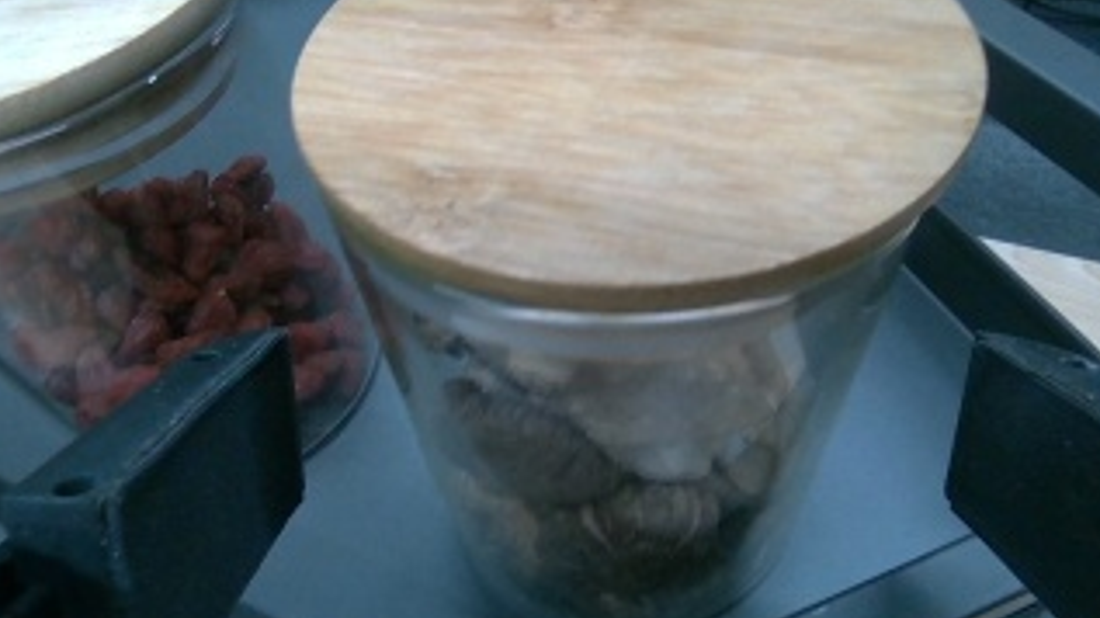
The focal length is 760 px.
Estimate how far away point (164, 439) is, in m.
0.066
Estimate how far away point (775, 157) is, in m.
0.063
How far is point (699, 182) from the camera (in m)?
0.061
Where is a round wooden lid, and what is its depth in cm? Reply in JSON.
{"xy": [19, 5], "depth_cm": 9.7}
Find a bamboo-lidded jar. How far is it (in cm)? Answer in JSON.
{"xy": [636, 95], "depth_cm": 7.0}
